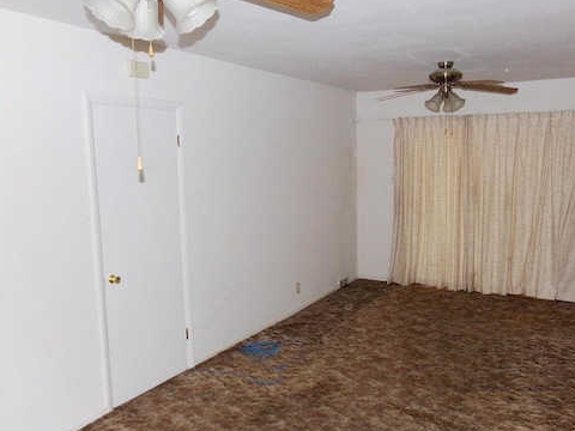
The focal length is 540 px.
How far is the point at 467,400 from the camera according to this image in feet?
11.8

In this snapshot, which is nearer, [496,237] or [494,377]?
[494,377]

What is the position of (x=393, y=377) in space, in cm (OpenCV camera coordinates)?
(79, 121, 398)

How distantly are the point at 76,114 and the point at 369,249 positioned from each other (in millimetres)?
4487

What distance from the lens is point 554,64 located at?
4627 mm

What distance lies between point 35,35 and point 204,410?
97.0 inches

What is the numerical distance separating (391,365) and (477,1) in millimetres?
2718

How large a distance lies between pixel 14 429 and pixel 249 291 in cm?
227

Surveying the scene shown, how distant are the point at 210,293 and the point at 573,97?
422 centimetres

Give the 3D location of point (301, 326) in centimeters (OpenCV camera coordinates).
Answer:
(14, 108, 523)

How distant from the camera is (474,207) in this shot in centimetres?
616

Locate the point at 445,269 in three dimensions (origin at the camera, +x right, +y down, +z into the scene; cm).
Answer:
(189, 65, 639)

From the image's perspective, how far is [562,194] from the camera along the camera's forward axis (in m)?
5.65

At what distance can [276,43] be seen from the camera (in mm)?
3716

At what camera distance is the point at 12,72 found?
2.96 m

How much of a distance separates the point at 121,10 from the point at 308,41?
209cm

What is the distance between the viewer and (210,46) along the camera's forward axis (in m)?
3.81

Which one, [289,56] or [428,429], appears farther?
[289,56]

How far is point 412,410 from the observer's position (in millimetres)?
3481

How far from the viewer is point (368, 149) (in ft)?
22.4

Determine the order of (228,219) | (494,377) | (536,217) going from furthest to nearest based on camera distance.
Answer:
(536,217) > (228,219) > (494,377)

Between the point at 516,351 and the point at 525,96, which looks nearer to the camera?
the point at 516,351

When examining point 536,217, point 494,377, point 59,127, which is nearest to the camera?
point 59,127
